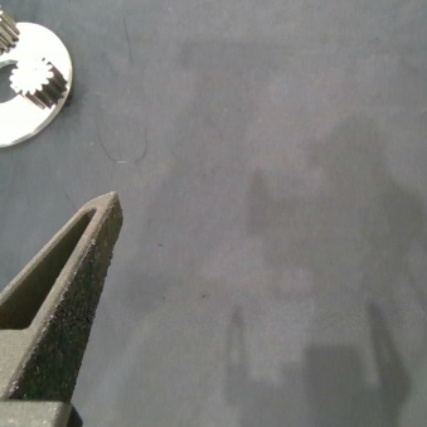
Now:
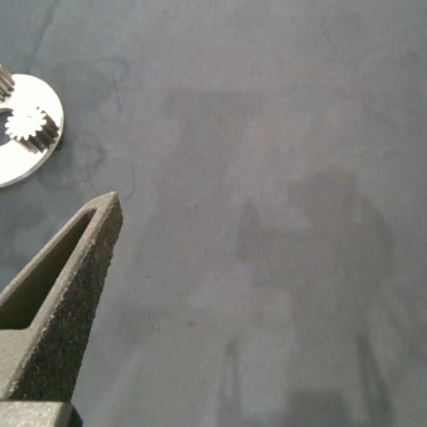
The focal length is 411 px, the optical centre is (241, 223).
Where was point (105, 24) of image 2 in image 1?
out of view
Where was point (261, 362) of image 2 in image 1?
[277, 338]
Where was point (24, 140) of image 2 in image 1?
[30, 95]
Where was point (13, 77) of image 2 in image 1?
[17, 25]
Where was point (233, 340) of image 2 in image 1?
[248, 315]
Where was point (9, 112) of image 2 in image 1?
[14, 64]
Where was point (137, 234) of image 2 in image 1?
[149, 199]
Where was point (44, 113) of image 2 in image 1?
[51, 65]
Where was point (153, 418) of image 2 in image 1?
[163, 391]
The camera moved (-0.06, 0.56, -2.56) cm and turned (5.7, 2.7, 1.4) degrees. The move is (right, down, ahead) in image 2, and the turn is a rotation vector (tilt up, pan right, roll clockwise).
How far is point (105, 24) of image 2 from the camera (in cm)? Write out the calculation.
Match in image 1: out of view, so can't triangulate
Depth ≈ 45.7 cm
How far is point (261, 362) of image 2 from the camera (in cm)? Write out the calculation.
Match in image 1: (277, 338)
Lens distortion: small
Corrected for the turn = (277, 338) rotated by (-5.7, -2.7, -1.4) degrees = (262, 382)
Parallax in y = 382 - 362 = 20 px
Pixels from centre = 382 - 223 = 159 px
Depth = (focal length × move down - pixels from centre × move ahead) / parallax = (411 × 0.56 - 159 × (-2.56)) / 20 = (230.16 - (-407.04)) / 20 = 637.2 / 20 = 31.9 cm
